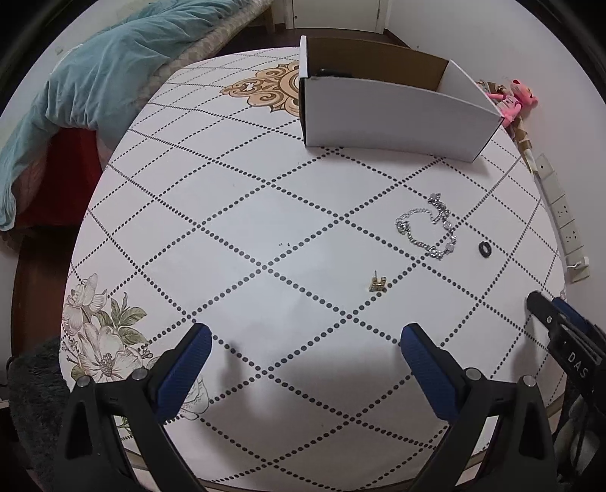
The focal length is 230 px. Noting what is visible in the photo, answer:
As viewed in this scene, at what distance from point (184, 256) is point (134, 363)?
0.311ft

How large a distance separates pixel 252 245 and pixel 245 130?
0.409 ft

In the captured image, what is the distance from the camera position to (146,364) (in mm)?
128

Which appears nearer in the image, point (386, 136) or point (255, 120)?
point (386, 136)

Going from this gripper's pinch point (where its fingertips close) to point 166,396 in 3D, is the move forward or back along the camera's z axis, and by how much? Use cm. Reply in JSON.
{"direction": "back", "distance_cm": 7.0}

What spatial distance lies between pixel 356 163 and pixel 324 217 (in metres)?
0.060

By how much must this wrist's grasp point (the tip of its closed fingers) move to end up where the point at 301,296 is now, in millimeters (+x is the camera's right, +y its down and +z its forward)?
(-2, -10, 14)

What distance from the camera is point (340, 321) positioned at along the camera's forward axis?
139 mm

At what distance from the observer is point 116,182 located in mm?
186

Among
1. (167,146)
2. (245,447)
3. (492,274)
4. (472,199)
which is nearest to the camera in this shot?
(245,447)

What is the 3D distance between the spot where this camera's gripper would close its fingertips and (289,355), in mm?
26

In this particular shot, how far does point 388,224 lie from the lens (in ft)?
0.527

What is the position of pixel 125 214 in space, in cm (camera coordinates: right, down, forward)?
(-17.1, -4.1, 17.1)

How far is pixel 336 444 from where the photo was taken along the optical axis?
0.111m

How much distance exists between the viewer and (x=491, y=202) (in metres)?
0.168

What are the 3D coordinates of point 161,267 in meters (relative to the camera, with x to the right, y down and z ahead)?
(-0.109, 0.007, 0.153)

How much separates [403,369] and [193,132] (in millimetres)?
286

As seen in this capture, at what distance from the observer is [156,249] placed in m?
0.157

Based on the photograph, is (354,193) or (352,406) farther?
(354,193)

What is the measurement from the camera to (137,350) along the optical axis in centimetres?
13.1

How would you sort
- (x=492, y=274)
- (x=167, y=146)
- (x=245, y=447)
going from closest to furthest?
(x=245, y=447)
(x=492, y=274)
(x=167, y=146)

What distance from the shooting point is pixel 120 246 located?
160mm

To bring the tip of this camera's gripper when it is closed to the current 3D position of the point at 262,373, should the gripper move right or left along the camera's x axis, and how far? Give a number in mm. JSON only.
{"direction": "left", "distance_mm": 26}

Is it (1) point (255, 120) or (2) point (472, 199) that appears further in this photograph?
(1) point (255, 120)

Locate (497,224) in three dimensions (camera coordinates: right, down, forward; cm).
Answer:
(18.0, -3.1, 16.0)

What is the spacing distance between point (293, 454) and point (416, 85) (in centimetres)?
38.0
